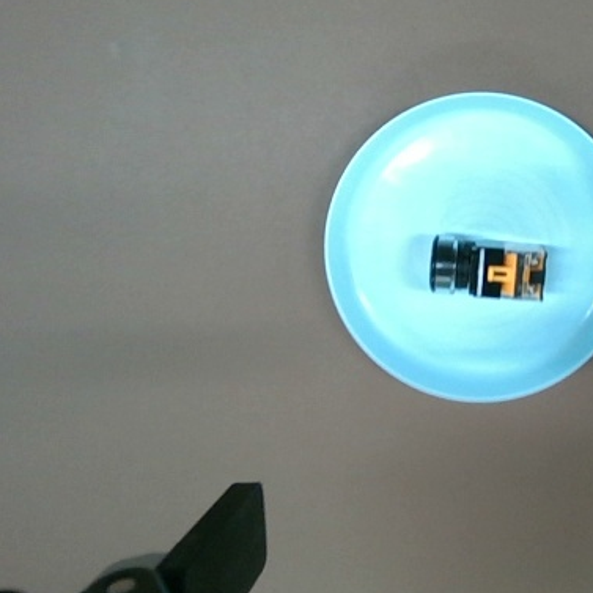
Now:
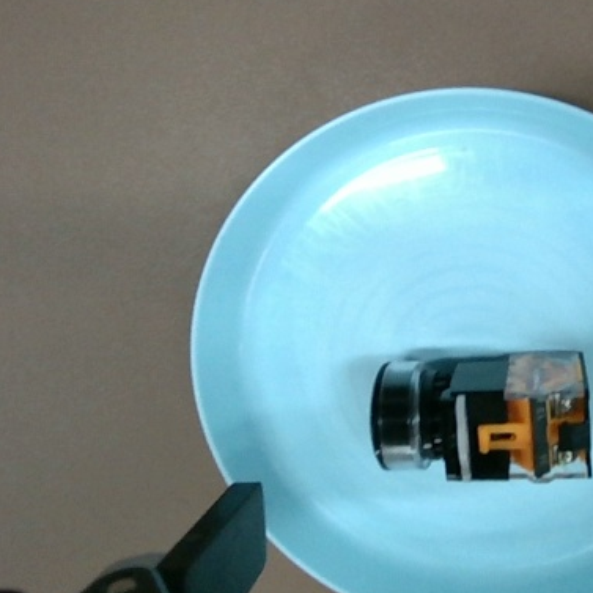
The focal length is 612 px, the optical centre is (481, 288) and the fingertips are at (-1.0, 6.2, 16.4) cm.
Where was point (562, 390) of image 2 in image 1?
[533, 252]
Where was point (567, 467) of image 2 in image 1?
[530, 295]
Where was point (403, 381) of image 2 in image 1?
[449, 244]
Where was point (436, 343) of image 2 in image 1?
[462, 231]
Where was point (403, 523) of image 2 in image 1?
[436, 327]
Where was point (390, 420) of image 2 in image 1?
[441, 264]
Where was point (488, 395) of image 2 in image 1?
[496, 250]
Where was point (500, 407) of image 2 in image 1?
[501, 257]
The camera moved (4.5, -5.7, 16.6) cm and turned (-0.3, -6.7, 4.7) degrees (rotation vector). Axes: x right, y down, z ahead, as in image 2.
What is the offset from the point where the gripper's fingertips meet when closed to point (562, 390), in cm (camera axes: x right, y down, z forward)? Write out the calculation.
Match in image 1: (533, 252)
Lens distortion: small
Corrected for the turn = (533, 252) rotated by (0.3, 6.7, -4.7) degrees = (603, 241)
Parallax in y = 241 − 390 = -149 px
Pixels from centre = 241 − 288 = -47 px
Depth = (focal length × move down − pixels from centre × move ahead) / parallax = (612 × (-5.7) − (-47) × 16.6) / (-149) = (-3488.4 − (-780.2)) / (-149) = -2708.2 / (-149) = 18.2 cm
Right of the camera = (x − centre x) × depth / focal length = (562 − 481) × 18.2 / 612 = 2.4 cm
Down from the camera = (y − centre y) × depth / focal length = (390 − 288) × 18.2 / 612 = 3.0 cm
Offset = (right, down, depth) − fingertips = (2.4, 3.0, 18.2) − (-1.0, 6.2, 16.4) = (3.4, -3.2, 1.8) cm
Between the fingers? no
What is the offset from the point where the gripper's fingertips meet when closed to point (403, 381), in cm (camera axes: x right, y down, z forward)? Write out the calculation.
Match in image 1: (449, 244)
Lens distortion: small
Corrected for the turn = (449, 244) rotated by (0.3, 6.7, -4.7) degrees = (517, 241)
Parallax in y = 241 − 381 = -140 px
Pixels from centre = 241 − 288 = -47 px
Depth = (focal length × move down − pixels from centre × move ahead) / parallax = (612 × (-5.7) − (-47) × 16.6) / (-140) = (-3488.4 − (-780.2)) / (-140) = -2708.2 / (-140) = 19.3 cm
Right of the camera = (x − centre x) × depth / focal length = (403 − 481) × 19.3 / 612 = -2.5 cm
Down from the camera = (y − centre y) × depth / focal length = (381 − 288) × 19.3 / 612 = 2.9 cm
Offset = (right, down, depth) − fingertips = (-2.5, 2.9, 19.3) − (-1.0, 6.2, 16.4) = (-1.5, -3.3, 2.9) cm
Between the fingers? no
